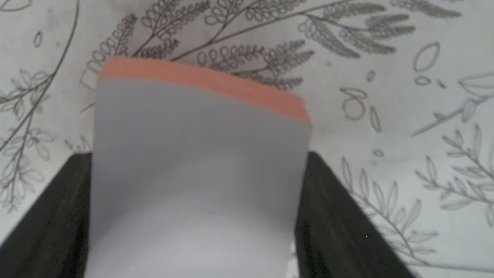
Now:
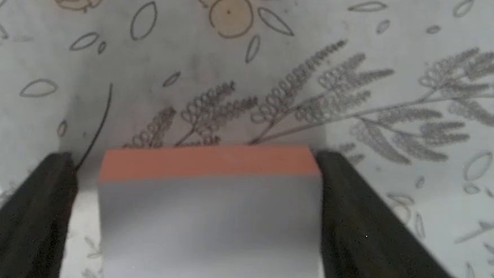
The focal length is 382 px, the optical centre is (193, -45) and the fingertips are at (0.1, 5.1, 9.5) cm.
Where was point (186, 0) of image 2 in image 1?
out of view
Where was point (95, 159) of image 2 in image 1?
[68, 66]
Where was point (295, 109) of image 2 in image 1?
[245, 9]
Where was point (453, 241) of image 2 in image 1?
[410, 133]
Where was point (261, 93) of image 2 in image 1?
out of view
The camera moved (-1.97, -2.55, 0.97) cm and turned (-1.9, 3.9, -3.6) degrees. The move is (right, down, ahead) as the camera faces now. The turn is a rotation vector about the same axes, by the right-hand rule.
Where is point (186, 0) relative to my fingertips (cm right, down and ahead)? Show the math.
Same point in image 1: out of view, so can't triangulate
Depth ≈ 9.4 cm
Right of the camera = (x - centre x) * depth / focal length = (186 - 193) * 9.4 / 382 = -0.2 cm
Down from the camera = (y - centre y) * depth / focal length = (0 - (-45)) * 9.4 / 382 = 1.1 cm
From the fingertips = (right, down, depth) - fingertips = (-0.2, 1.1, 9.4) - (0.1, 5.1, 9.5) = (-0.3, -4.0, -0.1) cm
Would closing now pinch that exact spot? no
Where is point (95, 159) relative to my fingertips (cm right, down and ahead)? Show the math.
Same point in image 1: (68, 66)
Lens distortion: small
With the camera's turn undone = (68, 66) rotated by (1.9, -3.9, 3.6) degrees = (33, 46)
Disparity in y = 46 - 159 = -113 px
Pixels from centre = 46 - (-45) = 91 px
Depth = (focal length * move down - pixels from centre * move ahead) / disparity = (382 * (-2.55) - 91 * 0.97) / (-113) = (-974.1 - 88.27) / (-113) = -1062.37 / (-113) = 9.4 cm
Right of the camera ≈ -2.4 cm
Down from the camera ≈ 4.7 cm
From the fingertips = (right, down, depth) - fingertips = (-2.4, 4.7, 9.4) - (0.1, 5.1, 9.5) = (-2.5, -0.4, -0.1) cm
Would closing now pinch that exact spot? maybe
